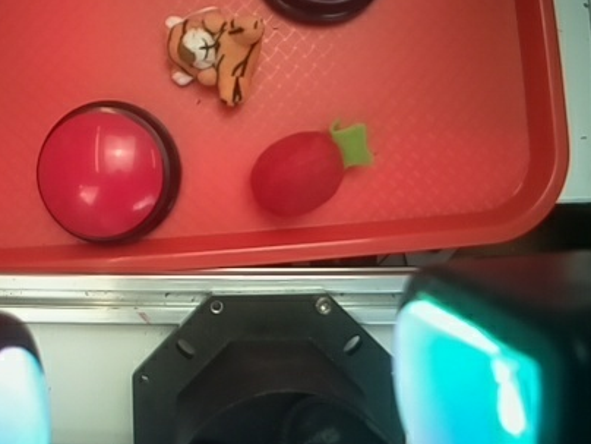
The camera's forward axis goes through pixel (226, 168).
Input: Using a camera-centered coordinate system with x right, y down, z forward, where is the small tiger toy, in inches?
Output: (-0.3, -2.5, 10.8)
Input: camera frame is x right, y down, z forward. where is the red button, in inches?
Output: (-2.6, 0.1, 10.5)
